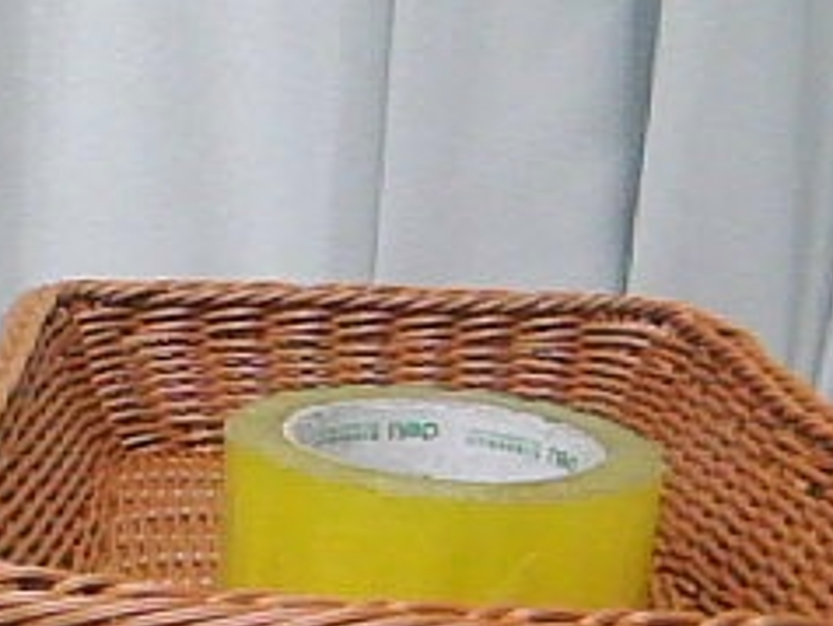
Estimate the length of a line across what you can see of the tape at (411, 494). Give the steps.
True span ~ 10.5 cm
Edges: (226, 483), (659, 507)
Span in the image = sqrt((659 - 226)**2 + (507 - 483)**2) = 434 px
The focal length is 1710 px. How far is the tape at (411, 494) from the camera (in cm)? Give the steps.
Distance from the camera = focal length * true span / span in the image = 1710 * 10.5 / 434 = 41.4 cm
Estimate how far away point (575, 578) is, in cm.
39.6
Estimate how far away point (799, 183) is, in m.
0.77
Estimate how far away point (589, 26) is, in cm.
75.0
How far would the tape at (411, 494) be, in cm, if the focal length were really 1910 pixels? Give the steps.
Distance from the camera = focal length * true span / span in the image = 1910 * 10.5 / 434 = 46.2 cm
